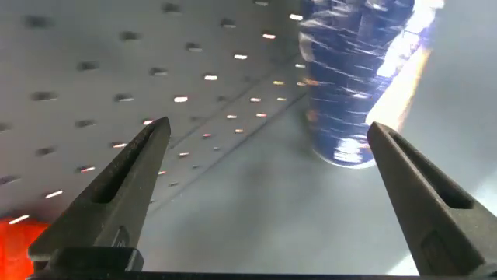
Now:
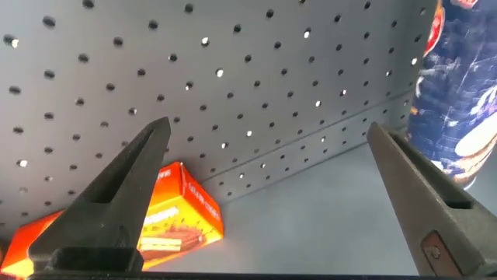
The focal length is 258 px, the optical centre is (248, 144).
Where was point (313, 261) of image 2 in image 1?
out of view
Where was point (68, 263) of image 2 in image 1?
on the gripper
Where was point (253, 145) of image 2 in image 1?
hidden
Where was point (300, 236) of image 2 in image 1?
[228, 254]
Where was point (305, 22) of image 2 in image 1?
out of view
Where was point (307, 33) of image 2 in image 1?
out of view
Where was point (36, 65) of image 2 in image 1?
out of view
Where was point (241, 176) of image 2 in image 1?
hidden
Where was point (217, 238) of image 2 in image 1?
out of view
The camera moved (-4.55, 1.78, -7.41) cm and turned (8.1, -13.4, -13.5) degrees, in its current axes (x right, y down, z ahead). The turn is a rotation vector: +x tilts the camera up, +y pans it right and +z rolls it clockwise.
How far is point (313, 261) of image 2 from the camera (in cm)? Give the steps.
In image 1: out of view, so can't triangulate
Depth ≈ 23.8 cm
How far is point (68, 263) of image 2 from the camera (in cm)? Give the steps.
In image 1: it moves with the camera, so can't triangulate
Depth ≈ 6.3 cm
